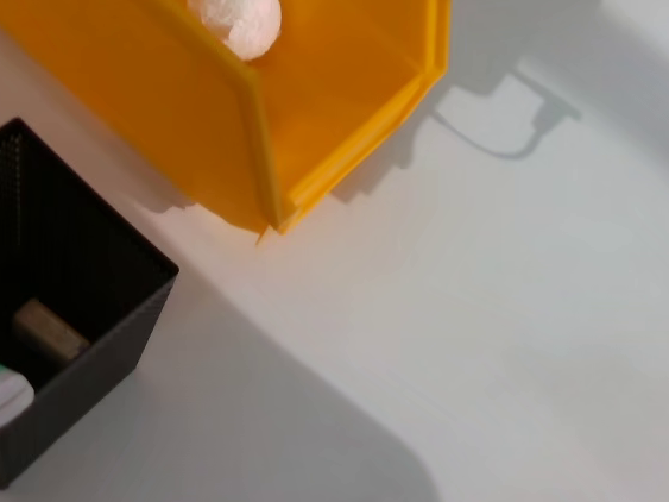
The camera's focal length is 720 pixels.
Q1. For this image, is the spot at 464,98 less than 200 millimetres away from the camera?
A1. no

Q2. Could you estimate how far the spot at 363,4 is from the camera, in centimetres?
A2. 36.5 centimetres

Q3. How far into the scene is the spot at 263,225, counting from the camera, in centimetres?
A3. 31.3 centimetres

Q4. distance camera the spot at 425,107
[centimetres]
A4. 44.4 centimetres

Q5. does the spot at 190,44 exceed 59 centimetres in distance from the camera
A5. no

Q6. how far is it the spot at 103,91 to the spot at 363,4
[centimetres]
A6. 13.3 centimetres

